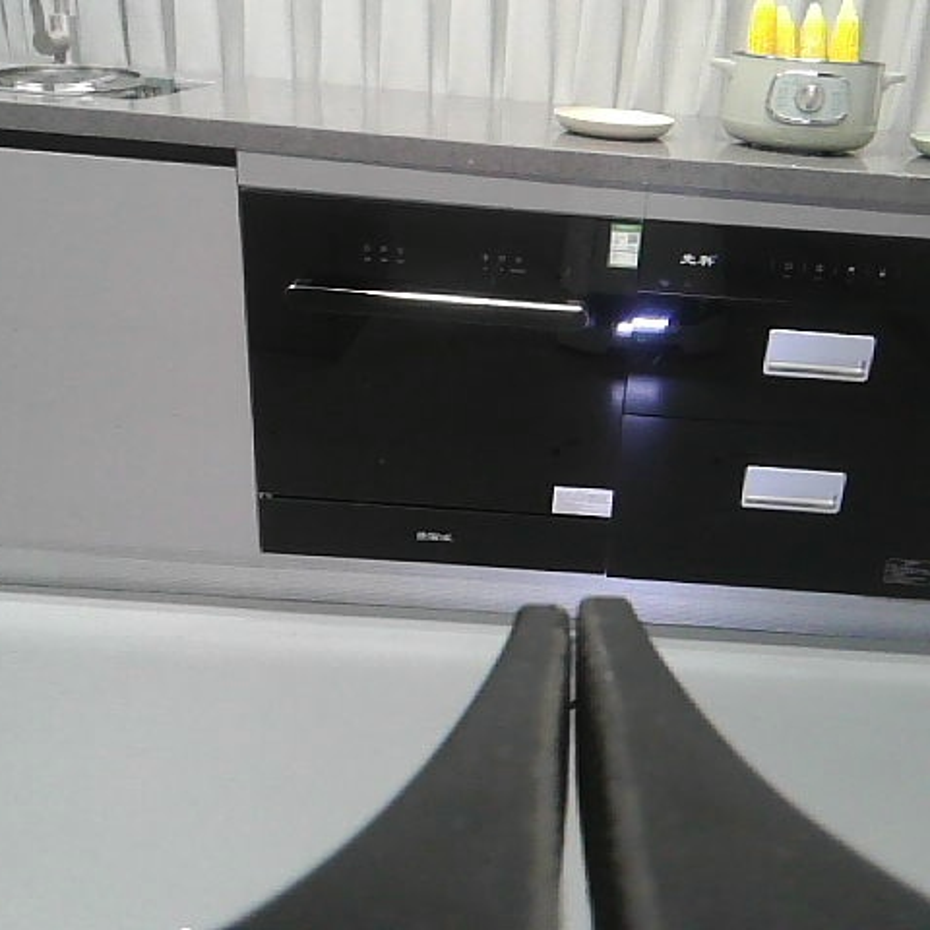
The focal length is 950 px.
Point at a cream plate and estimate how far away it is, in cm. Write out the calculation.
Location: (657, 124)
Edge pixels: (556, 118), (670, 128)
Apparent size = √((670 − 556)² + (128 − 118)²) = 114 px
Real size ≈ 17.8 cm
Distance = focal length × real size ÷ apparent size = 950 × 17.8 ÷ 114 = 148.3 cm
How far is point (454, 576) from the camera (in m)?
1.67
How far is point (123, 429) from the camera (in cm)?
154.3
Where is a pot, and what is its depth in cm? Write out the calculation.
Location: (795, 105)
Edge pixels: (724, 98), (879, 110)
Apparent size = √((879 − 724)² + (110 − 98)²) = 155 px
Real size ≈ 23.6 cm
Distance = focal length × real size ÷ apparent size = 950 × 23.6 ÷ 155 = 144.6 cm
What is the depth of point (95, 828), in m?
1.22
